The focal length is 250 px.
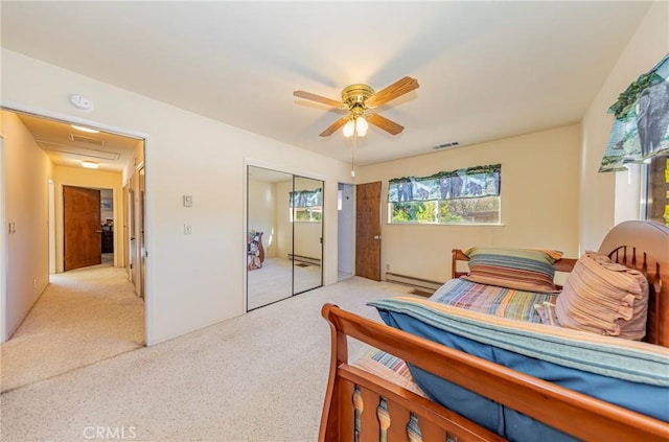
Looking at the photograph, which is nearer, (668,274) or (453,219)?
(668,274)

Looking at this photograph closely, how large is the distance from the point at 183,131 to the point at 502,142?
420 centimetres

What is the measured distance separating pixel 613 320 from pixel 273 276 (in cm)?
383

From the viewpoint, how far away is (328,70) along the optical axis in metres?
1.97

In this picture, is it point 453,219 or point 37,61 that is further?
point 453,219

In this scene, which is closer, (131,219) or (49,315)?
(49,315)

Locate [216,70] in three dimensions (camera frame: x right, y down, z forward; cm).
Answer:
(-94, -120, 200)

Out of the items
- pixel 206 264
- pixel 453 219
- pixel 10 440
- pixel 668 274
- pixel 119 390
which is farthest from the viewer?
pixel 453 219

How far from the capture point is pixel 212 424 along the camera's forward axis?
1559mm

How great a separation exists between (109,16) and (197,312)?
2.63 meters

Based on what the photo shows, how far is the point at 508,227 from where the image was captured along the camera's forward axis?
3621mm

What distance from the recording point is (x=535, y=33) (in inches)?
62.9

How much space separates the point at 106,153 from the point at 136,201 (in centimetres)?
108

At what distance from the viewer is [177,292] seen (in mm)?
2664

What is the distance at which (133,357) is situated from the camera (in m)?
2.24

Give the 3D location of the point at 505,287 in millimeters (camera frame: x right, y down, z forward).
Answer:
(1569, 614, 2293)

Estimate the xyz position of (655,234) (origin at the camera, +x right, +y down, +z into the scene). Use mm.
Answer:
(1441, 61, 1119)

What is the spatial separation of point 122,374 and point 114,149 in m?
3.55

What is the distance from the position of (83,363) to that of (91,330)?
2.52 ft

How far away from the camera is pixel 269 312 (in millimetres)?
3326

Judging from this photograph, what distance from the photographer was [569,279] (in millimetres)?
1599

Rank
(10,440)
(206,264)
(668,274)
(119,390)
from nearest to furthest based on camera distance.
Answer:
1. (668,274)
2. (10,440)
3. (119,390)
4. (206,264)

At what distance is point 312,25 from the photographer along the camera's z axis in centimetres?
153
